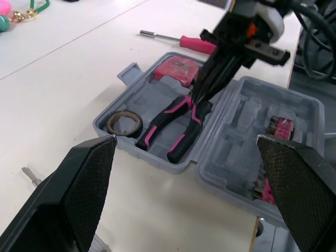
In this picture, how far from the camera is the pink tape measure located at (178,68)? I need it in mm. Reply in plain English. Estimated at 321 millimeters.
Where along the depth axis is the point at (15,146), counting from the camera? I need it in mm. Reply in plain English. I'd say 234 millimeters.
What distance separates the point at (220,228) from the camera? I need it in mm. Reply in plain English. I'd say 190 millimeters.
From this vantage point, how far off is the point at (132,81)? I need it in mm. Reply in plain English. Close to 292 millimeters.
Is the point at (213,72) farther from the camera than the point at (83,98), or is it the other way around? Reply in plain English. The point at (83,98), I'd say.
